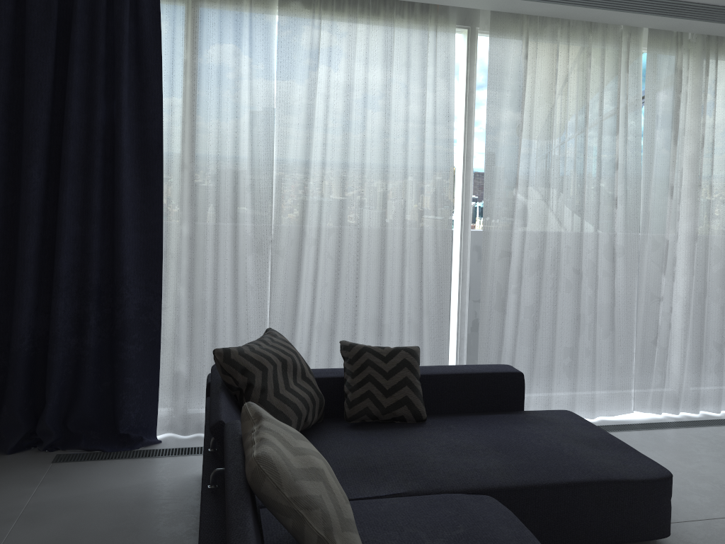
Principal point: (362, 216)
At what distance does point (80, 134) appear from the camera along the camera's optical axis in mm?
3314

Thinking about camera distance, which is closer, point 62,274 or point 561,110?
point 62,274

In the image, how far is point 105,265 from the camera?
134 inches

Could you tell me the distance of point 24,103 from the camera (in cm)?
323

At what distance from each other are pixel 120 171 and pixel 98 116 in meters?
0.31

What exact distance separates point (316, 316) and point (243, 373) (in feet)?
3.94

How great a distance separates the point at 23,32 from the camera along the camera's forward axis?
328cm

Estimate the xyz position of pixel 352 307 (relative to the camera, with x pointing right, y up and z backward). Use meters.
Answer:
(-0.06, -0.55, -3.74)

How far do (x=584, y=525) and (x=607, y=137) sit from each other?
2472 millimetres

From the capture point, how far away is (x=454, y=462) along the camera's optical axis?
2509 millimetres

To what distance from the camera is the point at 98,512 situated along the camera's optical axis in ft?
8.75

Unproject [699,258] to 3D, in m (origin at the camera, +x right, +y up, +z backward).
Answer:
(2.29, -0.29, -4.25)

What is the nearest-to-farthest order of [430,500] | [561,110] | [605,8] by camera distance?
[430,500] → [605,8] → [561,110]

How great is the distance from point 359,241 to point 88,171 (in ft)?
5.07

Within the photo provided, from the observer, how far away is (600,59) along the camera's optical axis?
13.2 ft

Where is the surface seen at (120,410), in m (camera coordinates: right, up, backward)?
(-1.31, -1.05, -3.38)

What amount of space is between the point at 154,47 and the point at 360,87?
1.18 meters

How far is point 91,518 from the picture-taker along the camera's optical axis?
261cm

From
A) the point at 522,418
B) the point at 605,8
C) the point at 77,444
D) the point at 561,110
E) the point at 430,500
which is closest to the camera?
the point at 430,500

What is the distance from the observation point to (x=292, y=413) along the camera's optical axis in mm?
2578

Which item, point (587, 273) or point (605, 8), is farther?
point (587, 273)

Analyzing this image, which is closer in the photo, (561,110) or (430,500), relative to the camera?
(430,500)

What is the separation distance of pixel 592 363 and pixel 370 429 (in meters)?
1.88
